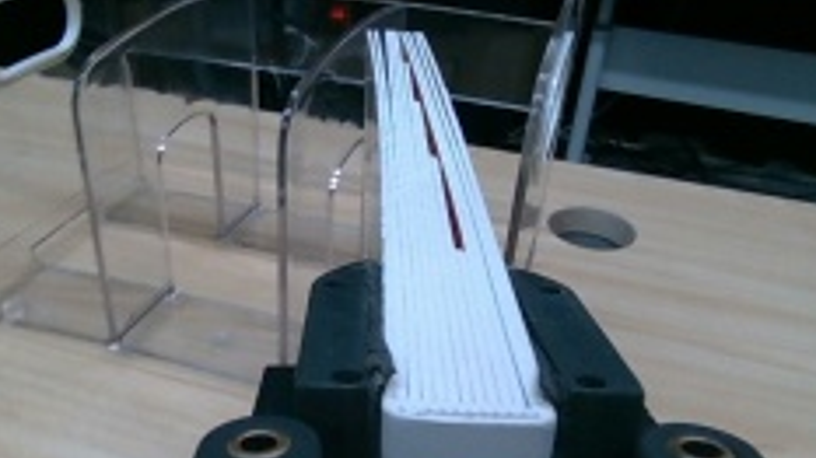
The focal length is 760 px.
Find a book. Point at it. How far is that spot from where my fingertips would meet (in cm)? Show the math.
Where the fingertips would meet: pixel (433, 348), depth ≈ 11.2 cm
Book: pixel (464, 410), depth ≈ 7.5 cm
Forward = object depth - fingertip depth = 7.5 - 11.2 = -3.7 cm
Right of the fingertips ≈ 0.0 cm
Down from the fingertips ≈ 0.4 cm
Total distance = √(forward² + right² + down²) = √((-3.7)² + 0.0² + 0.4²) = 3.7 cm
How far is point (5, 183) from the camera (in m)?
0.351
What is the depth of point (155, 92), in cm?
31.3
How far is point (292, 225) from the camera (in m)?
0.272
